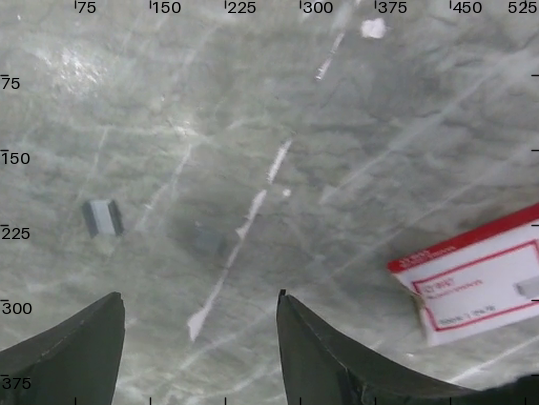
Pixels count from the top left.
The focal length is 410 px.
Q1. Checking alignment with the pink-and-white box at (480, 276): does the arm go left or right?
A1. right

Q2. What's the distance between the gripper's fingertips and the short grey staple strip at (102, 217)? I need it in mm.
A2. 63

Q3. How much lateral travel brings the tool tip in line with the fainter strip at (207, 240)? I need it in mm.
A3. 2 to the right

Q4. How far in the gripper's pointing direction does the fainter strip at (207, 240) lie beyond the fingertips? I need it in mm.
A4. 35

